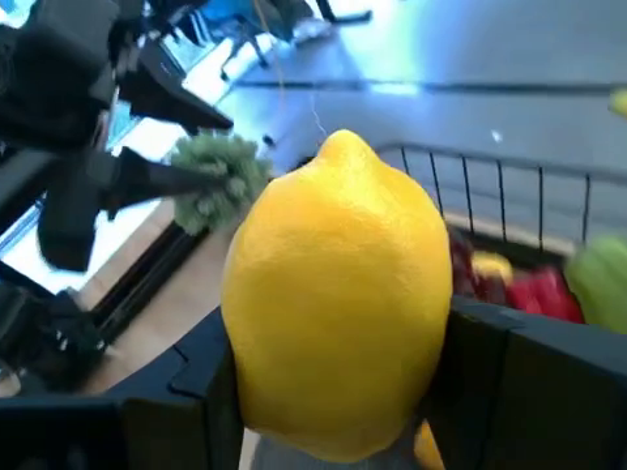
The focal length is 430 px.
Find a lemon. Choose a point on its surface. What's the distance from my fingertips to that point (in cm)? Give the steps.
Where the fingertips would meet: pixel (324, 308), depth: about 10.9 cm
Lemon: pixel (337, 282), depth: about 7.5 cm
Ahead = object depth - fingertip depth = 7.5 - 10.9 = -3.4 cm
Right of the fingertips: about -0.1 cm
Down from the fingertips: about -1.0 cm
Total distance = sqrt(ahead^2 + right^2 + down^2) = sqrt((-3.4)^2 + (-0.1)^2 + (-1.0)^2) = 3.5 cm
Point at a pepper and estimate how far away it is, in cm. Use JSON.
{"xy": [538, 293], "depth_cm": 29.0}
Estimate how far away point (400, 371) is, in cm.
7.8
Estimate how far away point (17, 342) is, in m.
0.504
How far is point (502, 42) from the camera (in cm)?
205.9
